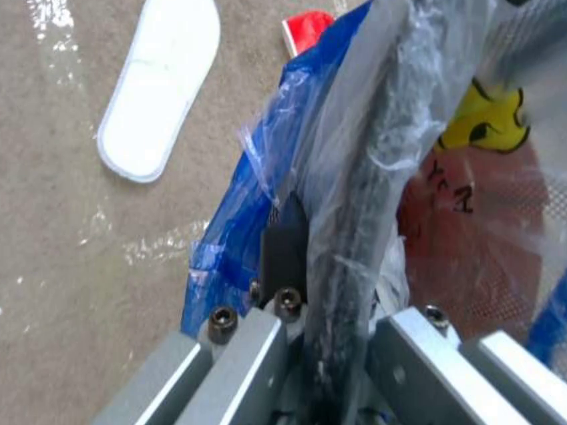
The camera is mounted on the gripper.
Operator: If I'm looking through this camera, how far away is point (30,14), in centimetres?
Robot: 37.9 centimetres
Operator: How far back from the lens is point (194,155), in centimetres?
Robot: 46.1 centimetres
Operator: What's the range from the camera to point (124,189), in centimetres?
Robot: 39.9 centimetres
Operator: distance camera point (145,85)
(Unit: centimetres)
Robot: 43.3 centimetres
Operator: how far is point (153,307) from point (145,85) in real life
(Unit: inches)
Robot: 8.7 inches
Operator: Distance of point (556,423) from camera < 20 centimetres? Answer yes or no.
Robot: yes
